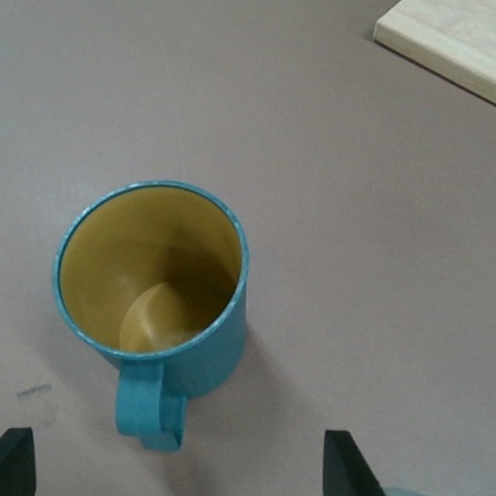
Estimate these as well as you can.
For the fingers to line up with the cup at (150,266), the hand should shift 0.9 inches left.
The cup at (150,266) appears at a camera distance of 10.9 inches.
For the jaws to point directly at the cup at (150,266), the camera frame direction is up.
